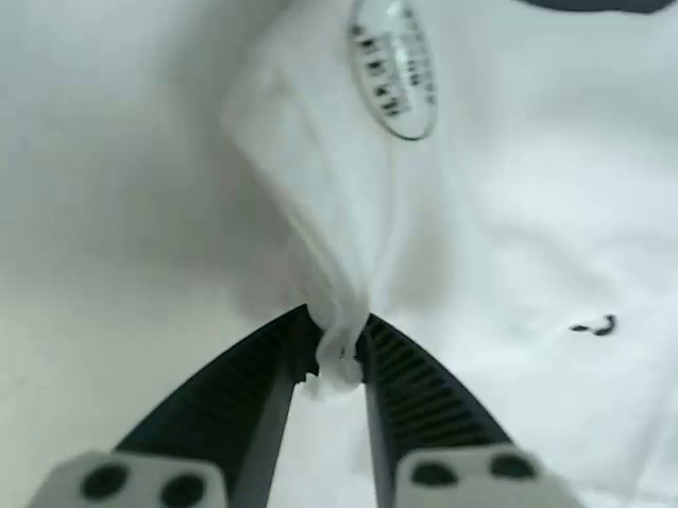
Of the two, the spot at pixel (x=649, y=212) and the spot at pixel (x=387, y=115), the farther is the spot at pixel (x=649, y=212).
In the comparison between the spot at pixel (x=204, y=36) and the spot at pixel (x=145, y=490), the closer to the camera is the spot at pixel (x=145, y=490).
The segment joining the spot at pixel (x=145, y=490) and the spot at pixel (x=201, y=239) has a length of 3.3 inches.
